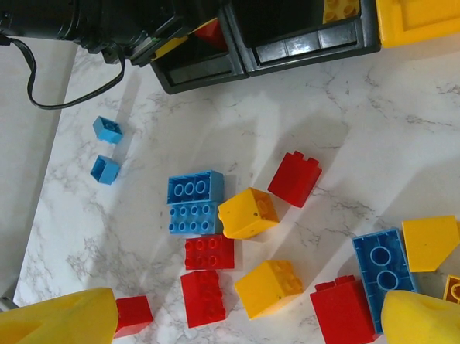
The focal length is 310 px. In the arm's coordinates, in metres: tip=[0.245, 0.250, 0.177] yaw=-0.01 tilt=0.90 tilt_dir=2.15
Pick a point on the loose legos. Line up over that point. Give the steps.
Loose legos: pixel (202, 204)
Spot straight below the gripper: (369, 289)
Gap right in the picture ≈ -0.155 m
Gap up in the picture ≈ 0.077 m
Picture right, in the arm's axes = (cos(yaw), sin(yaw)) = (cos(-0.01), sin(-0.01)) = (1.000, -0.010)
Picture up, in the arm's axes = (-sin(yaw), cos(yaw)) = (0.010, 1.000)
Move = gap right × picture right + gap up × picture up = -0.155 × (1.000, -0.010) + 0.077 × (0.010, 1.000) = (-0.154, 0.079) m
Target = tip + move = (0.245, 0.250) + (-0.154, 0.079) = (0.091, 0.329) m
Length of the move = √((-0.154)² + 0.079²) = 0.173 m
Lined up already (within 0.02 m)? 0.173 ≥ 0.02, so no
